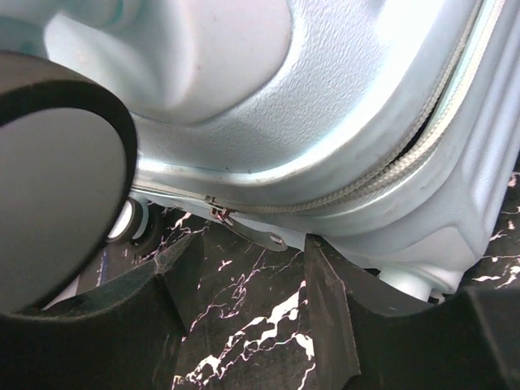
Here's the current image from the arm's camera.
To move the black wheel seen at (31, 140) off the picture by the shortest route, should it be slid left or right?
left
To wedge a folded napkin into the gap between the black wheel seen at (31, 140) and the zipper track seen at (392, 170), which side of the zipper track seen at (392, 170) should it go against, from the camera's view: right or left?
left
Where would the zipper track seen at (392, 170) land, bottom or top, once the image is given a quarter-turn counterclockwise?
top
